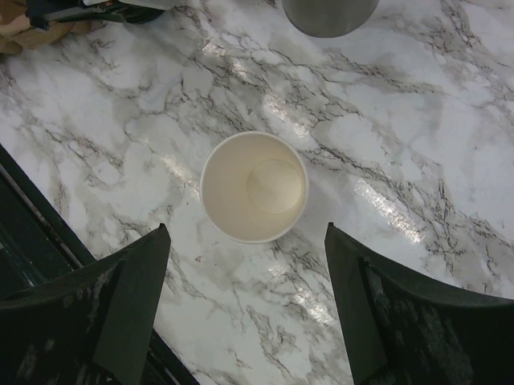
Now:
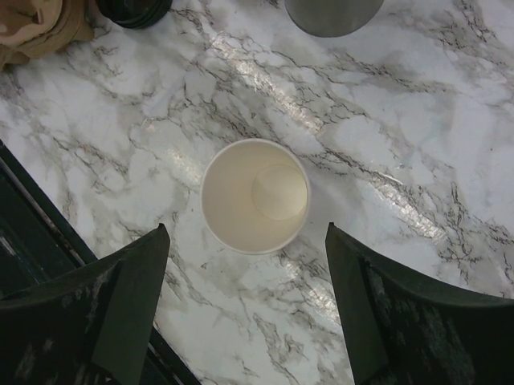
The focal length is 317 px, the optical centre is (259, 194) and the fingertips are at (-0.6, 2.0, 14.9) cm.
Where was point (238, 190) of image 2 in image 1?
[234, 183]
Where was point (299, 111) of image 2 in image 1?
[295, 108]
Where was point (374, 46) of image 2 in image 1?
[367, 48]
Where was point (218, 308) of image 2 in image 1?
[211, 301]
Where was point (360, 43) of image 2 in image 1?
[354, 44]
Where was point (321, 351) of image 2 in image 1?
[313, 342]
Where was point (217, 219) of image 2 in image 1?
[215, 209]
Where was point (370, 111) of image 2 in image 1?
[363, 110]
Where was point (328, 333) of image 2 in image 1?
[320, 324]
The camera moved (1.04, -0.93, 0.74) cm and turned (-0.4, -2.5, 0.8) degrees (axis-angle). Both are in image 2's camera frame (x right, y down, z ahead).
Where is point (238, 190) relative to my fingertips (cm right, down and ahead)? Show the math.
In image 1: (234, 183)
Lens distortion: small
With the camera's turn undone = (234, 183) rotated by (0.4, 2.5, -0.8) degrees = (248, 181)
Shift in x = 248 - 238 = 10 px
Pixels from centre = 248 - 259 = -11 px
Depth = (focal length * move right - pixels from centre * move ahead) / shift = (317 * 1.04 - (-11) * 0.74) / 10 = (329.68 - (-8.14)) / 10 = 337.82 / 10 = 33.8 cm
Right of the camera = (x - centre x) * depth / focal length = (238 - 259) * 33.8 / 317 = -2.2 cm
Down from the camera = (y - centre y) * depth / focal length = (190 - 194) * 33.8 / 317 = -0.4 cm
Offset = (right, down, depth) - fingertips = (-2.2, -0.4, 33.8) - (-0.6, 2.0, 14.9) = (-1.6, -2.4, 18.9) cm
Is that point where the fingertips would close? no
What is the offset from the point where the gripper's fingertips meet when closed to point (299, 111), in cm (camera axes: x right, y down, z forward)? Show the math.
In image 1: (295, 108)
Lens distortion: small
With the camera's turn undone = (295, 108) rotated by (0.4, 2.5, -0.8) degrees = (308, 105)
Shift in x = 308 - 299 = 9 px, too small to triangulate
Depth ≈ 33.8 cm
Right of the camera = (x - centre x) * depth / focal length = (299 - 259) * 33.8 / 317 = 4.3 cm
Down from the camera = (y - centre y) * depth / focal length = (111 - 194) * 33.8 / 317 = -8.8 cm
Offset = (right, down, depth) - fingertips = (4.3, -8.8, 33.8) - (-0.6, 2.0, 14.9) = (4.9, -10.8, 18.9) cm
Is that point where the fingertips would close? no
